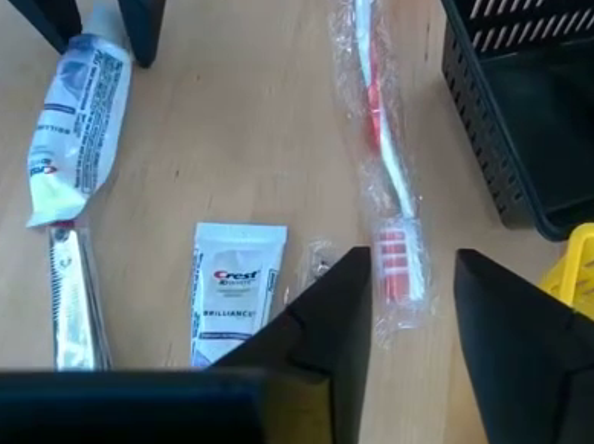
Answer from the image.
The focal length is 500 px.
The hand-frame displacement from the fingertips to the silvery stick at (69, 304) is 122 millimeters to the left, 48 millimeters down and 58 millimeters forward.
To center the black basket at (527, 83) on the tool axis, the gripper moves 68 millimeters to the right and 17 millimeters up.
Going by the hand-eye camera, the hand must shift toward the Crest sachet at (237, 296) down.
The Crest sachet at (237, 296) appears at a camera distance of 189 millimeters.
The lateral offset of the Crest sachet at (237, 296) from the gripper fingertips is 62 millimeters to the left.
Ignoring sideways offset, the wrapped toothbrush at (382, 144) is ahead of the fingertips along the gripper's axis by 123 millimeters.
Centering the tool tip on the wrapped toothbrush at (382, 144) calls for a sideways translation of 6 millimeters to the left.
